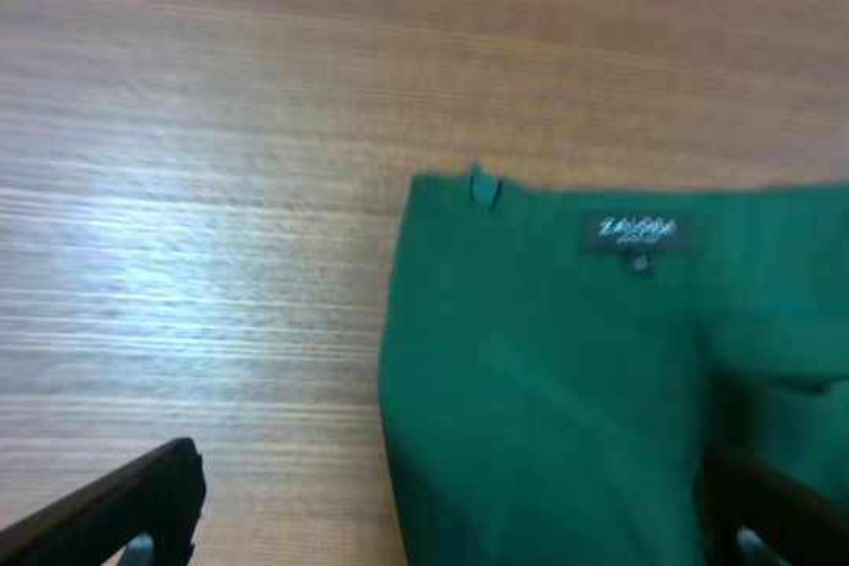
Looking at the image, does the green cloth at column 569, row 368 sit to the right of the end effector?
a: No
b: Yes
b
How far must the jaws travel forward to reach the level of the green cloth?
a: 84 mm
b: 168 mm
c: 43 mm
a
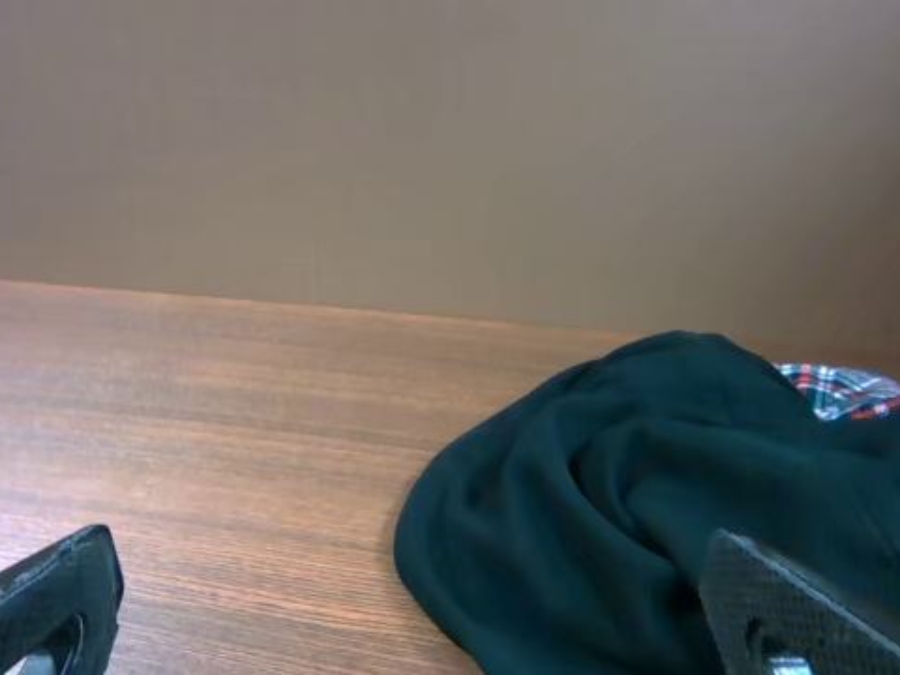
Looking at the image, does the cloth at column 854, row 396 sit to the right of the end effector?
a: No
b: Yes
b
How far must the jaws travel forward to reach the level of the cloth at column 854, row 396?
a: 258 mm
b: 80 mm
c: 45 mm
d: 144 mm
a
